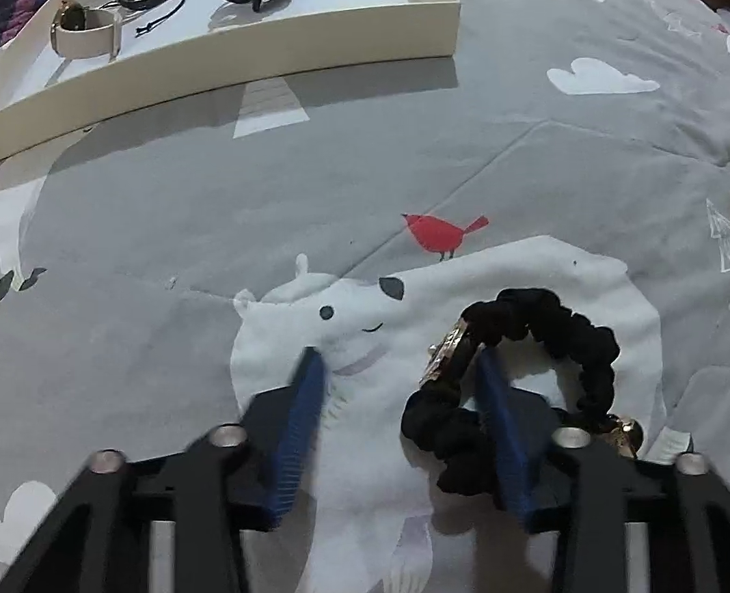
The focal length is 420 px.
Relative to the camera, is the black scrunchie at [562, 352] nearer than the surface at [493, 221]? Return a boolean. true
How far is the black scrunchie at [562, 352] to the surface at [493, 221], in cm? 5.6 centimeters
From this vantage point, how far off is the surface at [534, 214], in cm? 15.2 centimeters
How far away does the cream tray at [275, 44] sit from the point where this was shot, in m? 0.176 meters
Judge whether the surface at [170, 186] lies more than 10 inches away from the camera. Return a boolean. false
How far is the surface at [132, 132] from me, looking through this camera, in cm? 18.2 centimeters
